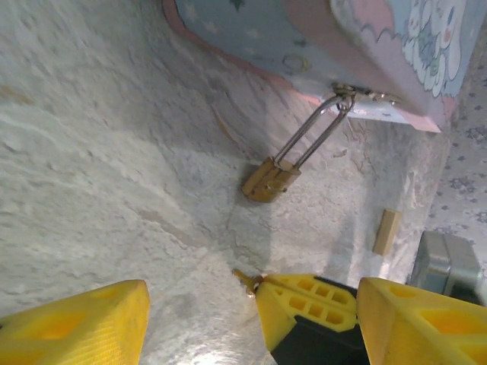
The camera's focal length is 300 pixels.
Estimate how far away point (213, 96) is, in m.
0.15
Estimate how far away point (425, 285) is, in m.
0.13
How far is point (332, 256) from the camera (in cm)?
30.2
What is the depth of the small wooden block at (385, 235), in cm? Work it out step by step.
True size ≈ 6.0 cm
Endpoints: (380, 254), (393, 211)
Apparent size = √((393 − 380)² + (254 − 211)²) = 45 px
Distance from the camera = focal length × true size ÷ apparent size = 300 × 6.0 ÷ 45 = 40.0 cm
